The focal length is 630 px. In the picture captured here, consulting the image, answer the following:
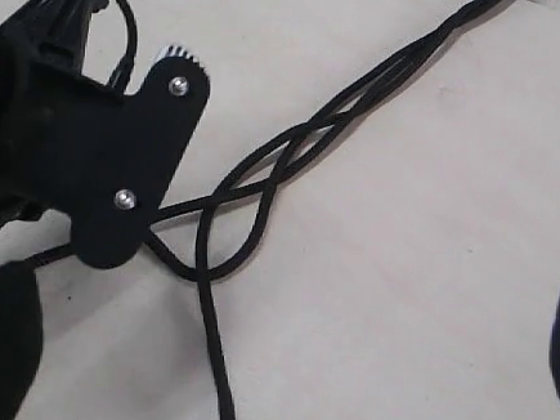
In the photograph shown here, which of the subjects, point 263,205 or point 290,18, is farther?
point 290,18

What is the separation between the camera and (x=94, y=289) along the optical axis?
33.9cm

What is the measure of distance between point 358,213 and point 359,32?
176 millimetres

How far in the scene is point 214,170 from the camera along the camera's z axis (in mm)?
392

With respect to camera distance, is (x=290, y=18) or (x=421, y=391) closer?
(x=421, y=391)

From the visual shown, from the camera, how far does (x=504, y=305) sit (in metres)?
0.352

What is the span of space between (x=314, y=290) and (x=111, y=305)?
0.351ft

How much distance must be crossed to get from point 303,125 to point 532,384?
19.9cm

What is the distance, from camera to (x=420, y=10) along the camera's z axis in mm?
511

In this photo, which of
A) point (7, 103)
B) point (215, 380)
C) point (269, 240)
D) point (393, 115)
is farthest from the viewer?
point (393, 115)

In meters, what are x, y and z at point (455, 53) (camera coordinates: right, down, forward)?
(0.135, -0.120, 0.481)

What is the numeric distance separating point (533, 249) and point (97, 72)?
30.6cm

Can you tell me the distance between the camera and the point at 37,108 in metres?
0.215

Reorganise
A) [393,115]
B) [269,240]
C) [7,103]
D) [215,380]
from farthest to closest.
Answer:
[393,115] > [269,240] > [215,380] > [7,103]

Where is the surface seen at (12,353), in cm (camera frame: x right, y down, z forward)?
(-4.6, 2.4, 11.2)

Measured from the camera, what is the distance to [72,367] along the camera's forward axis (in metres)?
0.313

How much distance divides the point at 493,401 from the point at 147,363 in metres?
0.169

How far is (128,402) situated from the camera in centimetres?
30.6

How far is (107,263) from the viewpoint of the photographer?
21.5cm

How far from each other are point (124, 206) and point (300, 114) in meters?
0.232

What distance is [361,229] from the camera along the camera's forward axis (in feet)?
1.231

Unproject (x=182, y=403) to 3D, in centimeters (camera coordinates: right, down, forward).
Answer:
(-4.6, 9.0, 30.8)
